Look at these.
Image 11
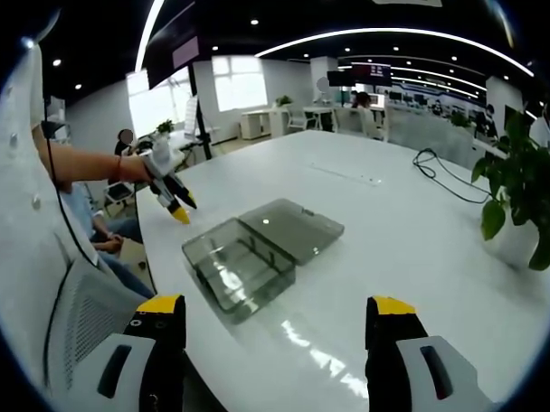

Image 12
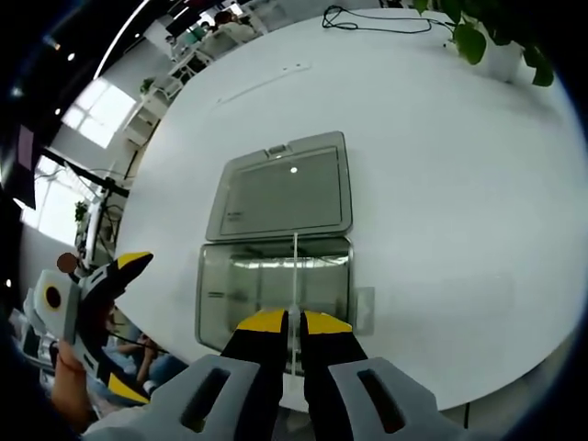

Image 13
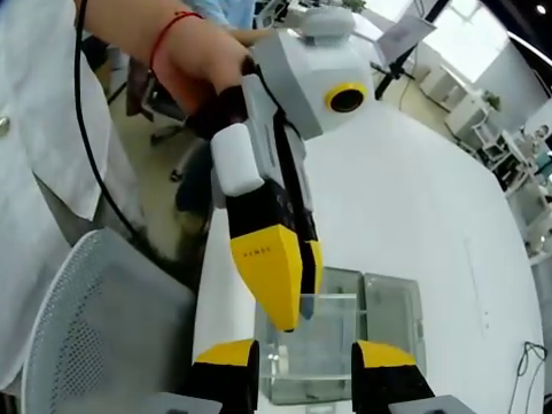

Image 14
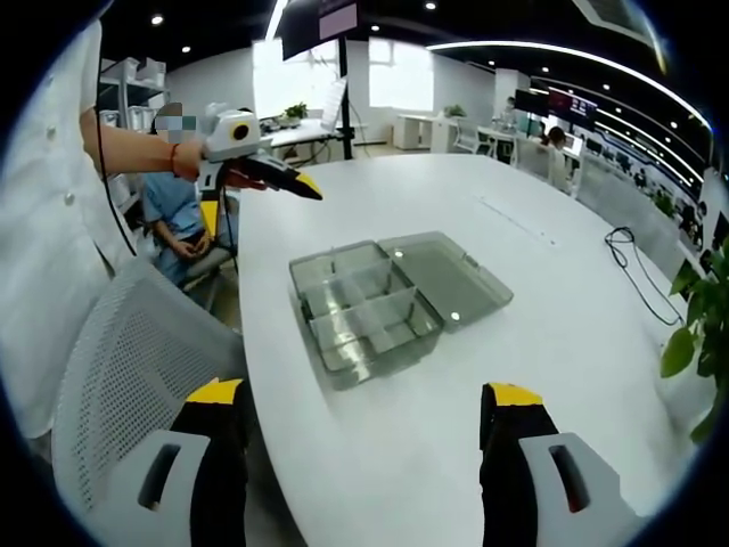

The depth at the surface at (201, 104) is 111.1 in.
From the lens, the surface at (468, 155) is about 40.0 in away.
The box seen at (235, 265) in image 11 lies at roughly 11.9 in from the camera.
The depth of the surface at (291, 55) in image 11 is 188.5 in.
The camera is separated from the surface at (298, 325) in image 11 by 8.0 in.
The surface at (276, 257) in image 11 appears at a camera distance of 10.9 in.
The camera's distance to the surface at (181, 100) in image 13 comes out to 6.2 in.
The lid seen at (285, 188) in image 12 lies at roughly 8.0 in from the camera.
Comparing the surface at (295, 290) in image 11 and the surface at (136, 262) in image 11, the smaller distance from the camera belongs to the surface at (295, 290) in image 11.
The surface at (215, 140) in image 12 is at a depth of 13.5 in.
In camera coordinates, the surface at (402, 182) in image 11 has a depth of 19.6 in.
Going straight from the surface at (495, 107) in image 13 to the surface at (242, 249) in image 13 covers 179.8 in.
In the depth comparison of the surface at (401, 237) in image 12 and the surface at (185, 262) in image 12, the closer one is the surface at (401, 237) in image 12.
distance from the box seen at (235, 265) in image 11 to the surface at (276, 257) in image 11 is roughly 3.0 in
